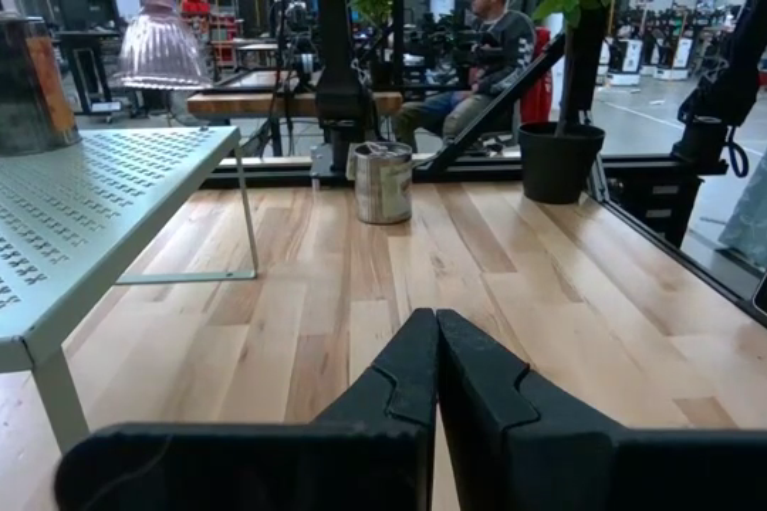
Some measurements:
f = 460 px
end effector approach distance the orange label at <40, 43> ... 27.1 centimeters.
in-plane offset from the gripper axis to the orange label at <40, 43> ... Left: 27.2 centimeters, up: 9.1 centimeters.
